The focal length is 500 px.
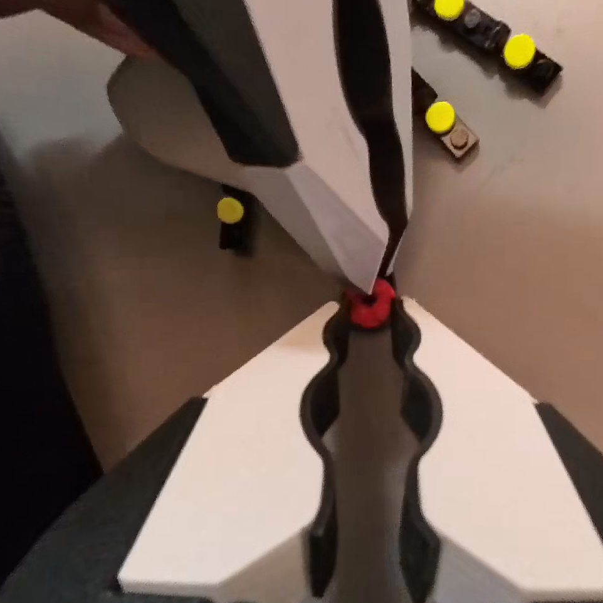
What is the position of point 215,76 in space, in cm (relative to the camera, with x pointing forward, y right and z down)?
(7.5, -1.1, -3.0)

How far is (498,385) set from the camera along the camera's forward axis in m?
0.092

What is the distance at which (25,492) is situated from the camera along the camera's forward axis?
197 mm

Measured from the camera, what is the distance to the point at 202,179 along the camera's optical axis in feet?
0.595

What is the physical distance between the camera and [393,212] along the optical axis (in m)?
0.133

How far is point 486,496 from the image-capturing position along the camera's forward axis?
0.069 m

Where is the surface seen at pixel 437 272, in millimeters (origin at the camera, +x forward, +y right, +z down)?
(151, 43, -8)

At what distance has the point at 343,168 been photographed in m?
0.104

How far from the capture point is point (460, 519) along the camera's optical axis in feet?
0.219

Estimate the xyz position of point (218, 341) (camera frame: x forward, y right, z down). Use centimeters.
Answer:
(18.0, -2.7, 1.5)

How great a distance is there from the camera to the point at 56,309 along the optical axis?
20.5 cm

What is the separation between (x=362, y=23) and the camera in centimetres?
11.1
